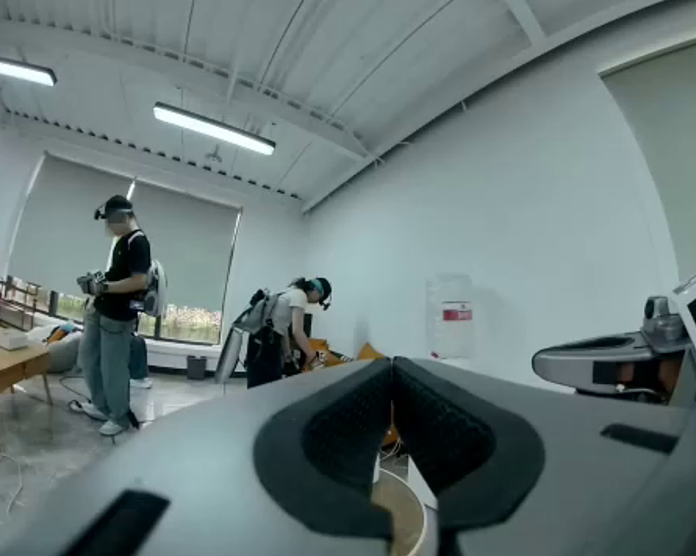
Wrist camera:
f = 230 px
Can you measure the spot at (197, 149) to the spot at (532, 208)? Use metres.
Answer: 3.675 m
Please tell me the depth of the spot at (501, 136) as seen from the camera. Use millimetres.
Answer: 1185 mm
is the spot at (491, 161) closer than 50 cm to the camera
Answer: No
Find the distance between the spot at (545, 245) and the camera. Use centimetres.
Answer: 96.2 cm
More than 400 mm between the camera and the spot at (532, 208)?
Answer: Yes
